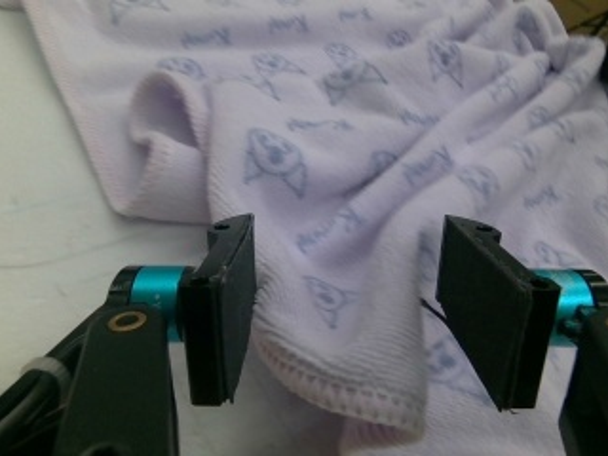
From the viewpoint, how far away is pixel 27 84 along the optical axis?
0.568 ft

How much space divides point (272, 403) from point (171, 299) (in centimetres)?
6.0

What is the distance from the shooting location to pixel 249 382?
119 mm

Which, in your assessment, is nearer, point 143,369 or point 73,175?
point 143,369

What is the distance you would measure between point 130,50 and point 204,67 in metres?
0.04

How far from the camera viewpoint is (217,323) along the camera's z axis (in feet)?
0.23

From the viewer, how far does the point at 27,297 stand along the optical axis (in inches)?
4.70

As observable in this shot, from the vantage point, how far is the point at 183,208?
0.428 ft

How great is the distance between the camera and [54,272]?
126 mm

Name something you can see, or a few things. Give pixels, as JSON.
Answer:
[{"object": "cloth", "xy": [380, 162]}]

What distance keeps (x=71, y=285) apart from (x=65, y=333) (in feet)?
0.05

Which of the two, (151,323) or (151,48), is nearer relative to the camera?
(151,323)

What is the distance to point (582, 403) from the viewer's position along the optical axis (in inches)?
2.57

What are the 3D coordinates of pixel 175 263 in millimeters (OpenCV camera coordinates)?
(-42, 12, 136)

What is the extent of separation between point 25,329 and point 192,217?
56mm

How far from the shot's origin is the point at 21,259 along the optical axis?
0.13 meters

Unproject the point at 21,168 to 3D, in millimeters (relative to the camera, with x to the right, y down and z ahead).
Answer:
(-100, -21, 146)

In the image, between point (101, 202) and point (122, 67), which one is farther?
point (122, 67)
